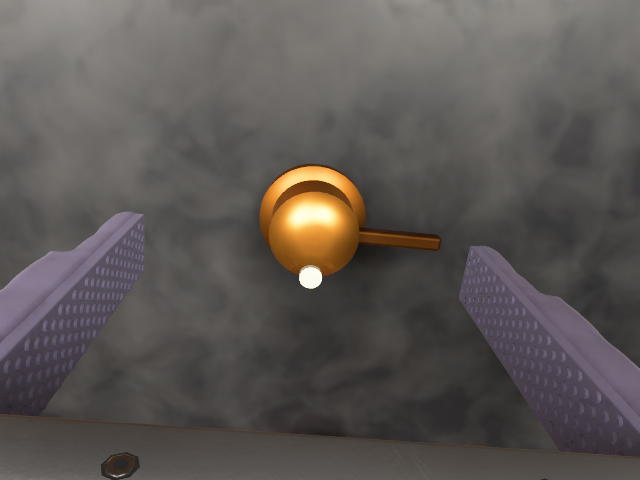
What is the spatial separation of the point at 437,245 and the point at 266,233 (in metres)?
0.098

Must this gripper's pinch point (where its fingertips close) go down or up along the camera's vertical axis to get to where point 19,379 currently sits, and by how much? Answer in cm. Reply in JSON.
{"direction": "down", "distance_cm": 2.3}

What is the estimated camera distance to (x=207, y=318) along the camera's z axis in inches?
13.38

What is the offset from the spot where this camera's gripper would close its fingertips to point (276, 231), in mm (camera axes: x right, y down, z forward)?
(-18, -11, 59)

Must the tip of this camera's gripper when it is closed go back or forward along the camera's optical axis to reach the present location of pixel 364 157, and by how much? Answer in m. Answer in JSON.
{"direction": "forward", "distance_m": 0.100}

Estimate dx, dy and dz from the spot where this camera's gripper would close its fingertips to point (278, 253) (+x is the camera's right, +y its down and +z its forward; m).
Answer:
(-0.017, 0.000, 0.064)

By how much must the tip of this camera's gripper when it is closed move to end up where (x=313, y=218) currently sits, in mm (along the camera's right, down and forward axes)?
(2, -18, 54)

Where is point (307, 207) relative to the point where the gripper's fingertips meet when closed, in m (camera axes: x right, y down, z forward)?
(-0.001, -0.024, 0.053)

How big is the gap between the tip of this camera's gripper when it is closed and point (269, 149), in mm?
116

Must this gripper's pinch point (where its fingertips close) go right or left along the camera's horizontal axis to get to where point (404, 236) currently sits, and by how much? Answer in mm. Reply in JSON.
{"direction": "right", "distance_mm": 51}

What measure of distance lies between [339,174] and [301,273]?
63mm

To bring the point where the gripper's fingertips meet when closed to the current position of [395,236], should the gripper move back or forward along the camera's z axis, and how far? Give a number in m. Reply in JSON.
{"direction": "forward", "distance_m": 0.071}

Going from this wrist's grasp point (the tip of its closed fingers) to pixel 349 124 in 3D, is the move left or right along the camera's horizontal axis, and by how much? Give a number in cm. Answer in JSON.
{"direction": "right", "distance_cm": 2.2}

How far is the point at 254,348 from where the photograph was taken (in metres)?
0.349

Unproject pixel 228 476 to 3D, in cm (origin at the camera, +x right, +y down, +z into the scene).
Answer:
(-1.2, 3.1, 6.7)

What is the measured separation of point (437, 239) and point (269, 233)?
9.1 centimetres

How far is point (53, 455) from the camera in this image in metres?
0.067

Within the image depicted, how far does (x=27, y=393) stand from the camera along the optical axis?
11.4 centimetres

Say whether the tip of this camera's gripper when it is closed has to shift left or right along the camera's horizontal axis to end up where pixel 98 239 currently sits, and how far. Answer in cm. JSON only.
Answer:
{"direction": "left", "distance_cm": 6.7}

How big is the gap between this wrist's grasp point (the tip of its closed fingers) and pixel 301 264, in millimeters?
63
